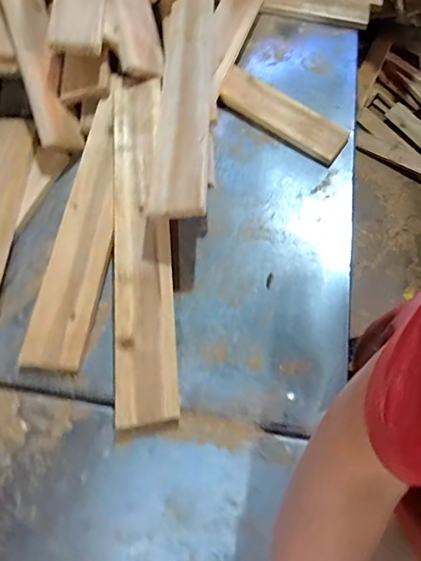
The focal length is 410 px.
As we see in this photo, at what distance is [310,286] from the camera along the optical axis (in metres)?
0.652

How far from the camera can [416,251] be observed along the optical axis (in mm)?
1461

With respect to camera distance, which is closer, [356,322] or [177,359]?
[177,359]

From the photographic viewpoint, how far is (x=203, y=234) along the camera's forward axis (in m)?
0.684

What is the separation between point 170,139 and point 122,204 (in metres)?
0.125

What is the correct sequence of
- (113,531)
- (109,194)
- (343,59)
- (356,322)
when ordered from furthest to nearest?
(356,322) → (343,59) → (109,194) → (113,531)

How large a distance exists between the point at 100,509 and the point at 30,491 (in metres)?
0.089

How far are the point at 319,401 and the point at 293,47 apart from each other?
74.4 cm

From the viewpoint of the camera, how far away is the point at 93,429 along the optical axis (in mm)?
614

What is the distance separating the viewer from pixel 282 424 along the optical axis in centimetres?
59.4

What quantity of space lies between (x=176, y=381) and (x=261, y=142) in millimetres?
446

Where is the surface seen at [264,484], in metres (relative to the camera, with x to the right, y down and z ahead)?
(0.075, 0.248, 0.581)

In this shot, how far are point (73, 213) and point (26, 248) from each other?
0.320 feet

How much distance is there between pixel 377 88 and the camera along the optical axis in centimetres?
174.6

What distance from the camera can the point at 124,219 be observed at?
0.643 meters

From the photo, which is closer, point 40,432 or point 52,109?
point 40,432

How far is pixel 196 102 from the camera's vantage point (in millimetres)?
649

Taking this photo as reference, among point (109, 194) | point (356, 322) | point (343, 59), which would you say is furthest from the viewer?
point (356, 322)

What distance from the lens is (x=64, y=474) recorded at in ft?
1.986

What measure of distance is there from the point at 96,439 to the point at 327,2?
0.997 metres

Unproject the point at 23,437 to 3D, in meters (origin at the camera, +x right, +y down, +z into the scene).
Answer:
(-0.231, 0.188, 0.620)

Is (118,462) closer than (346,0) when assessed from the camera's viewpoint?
Yes

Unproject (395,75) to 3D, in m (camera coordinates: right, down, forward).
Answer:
(0.889, -0.984, 1.738)
